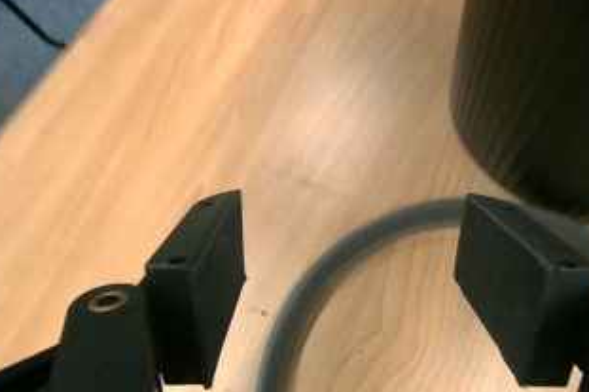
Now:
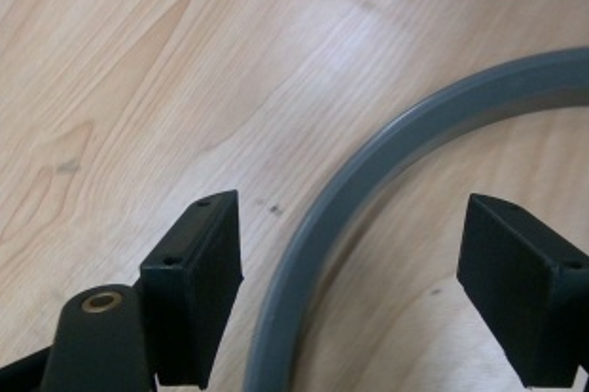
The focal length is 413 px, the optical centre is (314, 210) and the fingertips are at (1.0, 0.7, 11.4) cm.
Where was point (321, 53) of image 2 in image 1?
[281, 215]
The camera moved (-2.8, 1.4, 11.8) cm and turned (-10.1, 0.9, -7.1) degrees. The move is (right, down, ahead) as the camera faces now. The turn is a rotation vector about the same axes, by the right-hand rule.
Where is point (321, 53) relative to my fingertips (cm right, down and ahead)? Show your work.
Same point in image 1: (281, 215)
Lens distortion: small
With the camera's turn undone = (281, 215) rotated by (10.1, -0.9, 7.1) degrees = (278, 137)
Disparity in y = 137 - 53 = 84 px
Pixels from centre = 137 - 210 = -73 px
Depth = (focal length * move down - pixels from centre * move ahead) / disparity = (413 * 1.4 - (-73) * 11.8) / 84 = (578.2 - (-861.4)) / 84 = 1439.6 / 84 = 17.1 cm
Right of the camera = (x - centre x) * depth / focal length = (321 - 314) * 17.1 / 413 = 0.3 cm
Down from the camera = (y - centre y) * depth / focal length = (53 - 210) * 17.1 / 413 = -6.5 cm
Offset = (right, down, depth) - fingertips = (0.3, -6.5, 17.1) - (1.0, 0.7, 11.4) = (-0.7, -7.2, 5.7) cm
Would closing now pinch that exact spot? no
